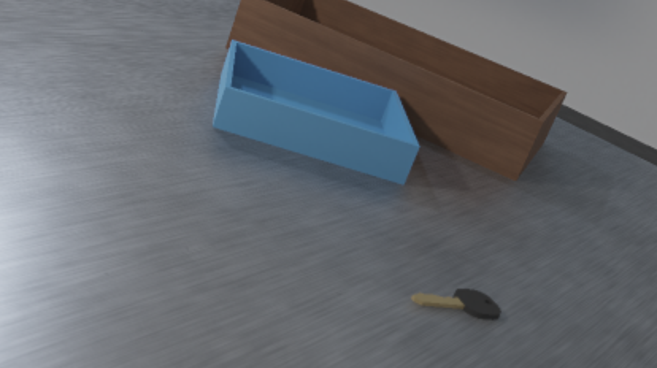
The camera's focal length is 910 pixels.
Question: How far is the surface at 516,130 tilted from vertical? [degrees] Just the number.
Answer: 0

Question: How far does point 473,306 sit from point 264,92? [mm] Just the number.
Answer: 257

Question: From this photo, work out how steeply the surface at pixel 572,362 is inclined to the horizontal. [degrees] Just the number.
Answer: 0

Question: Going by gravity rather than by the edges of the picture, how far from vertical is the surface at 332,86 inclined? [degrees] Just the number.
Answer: 0

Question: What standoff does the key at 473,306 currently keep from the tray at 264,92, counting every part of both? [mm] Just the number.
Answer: 126

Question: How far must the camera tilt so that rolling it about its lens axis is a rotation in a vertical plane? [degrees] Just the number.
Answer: 21

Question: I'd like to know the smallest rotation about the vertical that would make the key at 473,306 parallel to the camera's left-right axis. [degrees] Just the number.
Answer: 24

